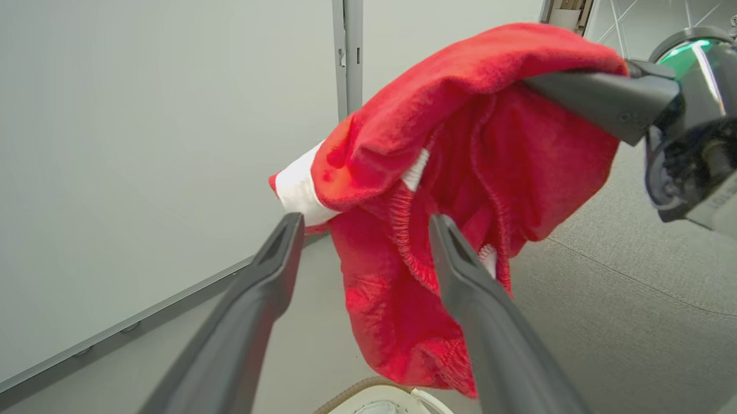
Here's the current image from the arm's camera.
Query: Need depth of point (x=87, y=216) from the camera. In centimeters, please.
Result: 48.6 centimeters.
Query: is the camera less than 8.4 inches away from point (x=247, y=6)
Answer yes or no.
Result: No.
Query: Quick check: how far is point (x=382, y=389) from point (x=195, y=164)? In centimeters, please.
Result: 50.4 centimeters.
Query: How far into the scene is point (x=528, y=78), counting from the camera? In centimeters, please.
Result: 13.5 centimeters.
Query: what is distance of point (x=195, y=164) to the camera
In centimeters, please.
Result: 57.7 centimeters.
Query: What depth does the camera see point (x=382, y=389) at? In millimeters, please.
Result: 453 millimeters.
